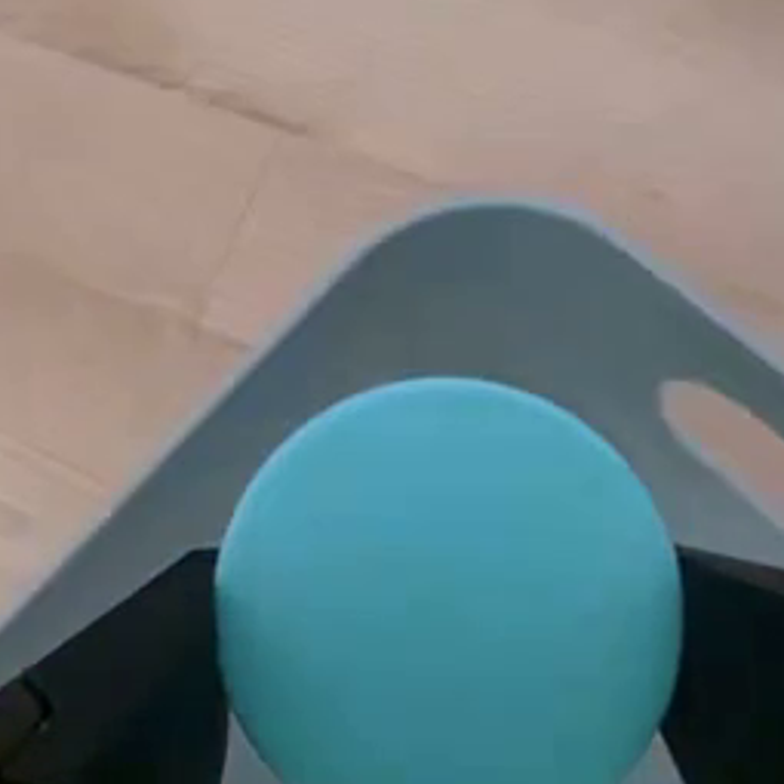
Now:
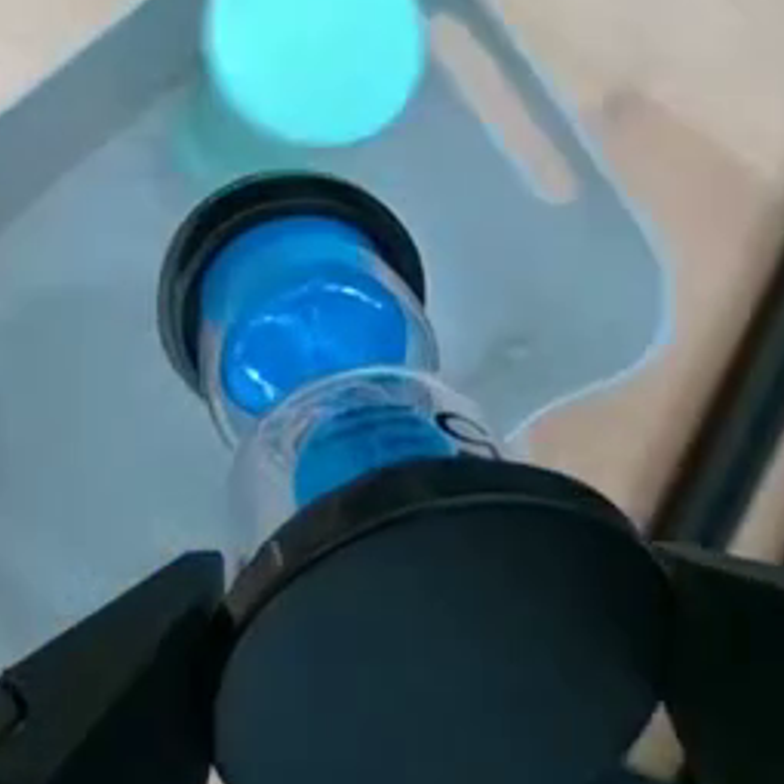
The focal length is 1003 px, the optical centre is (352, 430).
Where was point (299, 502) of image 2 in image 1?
moved
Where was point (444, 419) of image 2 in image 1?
moved
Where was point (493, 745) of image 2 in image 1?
moved
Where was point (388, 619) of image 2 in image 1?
moved
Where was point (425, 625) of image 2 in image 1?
moved
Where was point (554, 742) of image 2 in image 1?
moved
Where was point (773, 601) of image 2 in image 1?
on the gripper
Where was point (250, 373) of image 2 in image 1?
out of view
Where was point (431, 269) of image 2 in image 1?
hidden
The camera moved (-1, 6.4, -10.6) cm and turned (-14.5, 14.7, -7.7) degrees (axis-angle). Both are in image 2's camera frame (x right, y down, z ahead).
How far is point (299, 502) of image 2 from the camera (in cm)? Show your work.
In image 1: it moved, so can't triangulate
Depth ≈ 10.0 cm
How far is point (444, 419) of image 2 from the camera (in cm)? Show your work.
In image 1: it moved, so can't triangulate
Depth ≈ 10.7 cm
